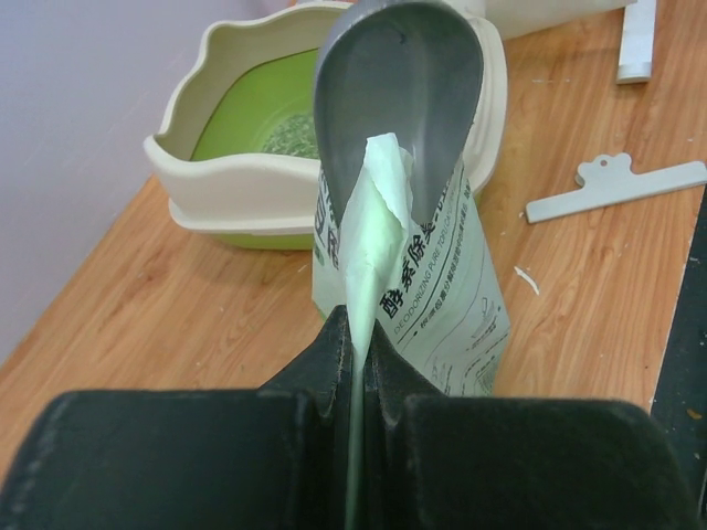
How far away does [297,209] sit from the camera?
0.390 meters

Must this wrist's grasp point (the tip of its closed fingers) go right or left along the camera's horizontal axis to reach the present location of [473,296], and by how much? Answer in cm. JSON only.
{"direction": "right", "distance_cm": 5.7}

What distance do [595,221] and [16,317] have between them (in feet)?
2.347

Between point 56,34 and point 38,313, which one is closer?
point 56,34

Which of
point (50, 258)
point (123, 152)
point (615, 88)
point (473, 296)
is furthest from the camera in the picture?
point (123, 152)

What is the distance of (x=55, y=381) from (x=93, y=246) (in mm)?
208

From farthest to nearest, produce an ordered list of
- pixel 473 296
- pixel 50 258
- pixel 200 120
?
pixel 50 258
pixel 200 120
pixel 473 296

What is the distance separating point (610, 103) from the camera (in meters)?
0.447

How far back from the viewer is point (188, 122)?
0.489 metres

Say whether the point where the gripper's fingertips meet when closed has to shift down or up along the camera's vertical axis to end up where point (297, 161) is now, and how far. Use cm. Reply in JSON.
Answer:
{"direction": "up", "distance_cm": 10.8}

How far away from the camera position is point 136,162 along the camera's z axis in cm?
66.4

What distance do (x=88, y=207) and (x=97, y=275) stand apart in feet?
0.343

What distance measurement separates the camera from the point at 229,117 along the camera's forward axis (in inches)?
22.27

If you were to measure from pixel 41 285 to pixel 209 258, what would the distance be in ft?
0.866

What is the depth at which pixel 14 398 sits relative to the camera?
21.07 inches

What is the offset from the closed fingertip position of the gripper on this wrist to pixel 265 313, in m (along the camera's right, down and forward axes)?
(-0.101, 0.029, 0.316)

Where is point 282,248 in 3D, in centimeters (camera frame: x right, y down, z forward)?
(-8.7, -2.2, 48.4)

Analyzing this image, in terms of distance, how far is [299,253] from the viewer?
492 millimetres

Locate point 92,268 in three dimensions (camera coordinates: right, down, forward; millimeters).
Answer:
(-387, 0, 617)

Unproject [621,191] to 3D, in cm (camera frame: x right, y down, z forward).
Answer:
(23.4, -6.9, 38.3)

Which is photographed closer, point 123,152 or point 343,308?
point 343,308

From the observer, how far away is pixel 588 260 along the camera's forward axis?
1.217 ft

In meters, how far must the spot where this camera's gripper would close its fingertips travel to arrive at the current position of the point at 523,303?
0.264

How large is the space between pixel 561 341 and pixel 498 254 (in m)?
0.098

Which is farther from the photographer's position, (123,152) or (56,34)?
(123,152)

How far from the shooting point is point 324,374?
0.089m

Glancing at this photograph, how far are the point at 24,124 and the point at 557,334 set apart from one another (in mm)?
653
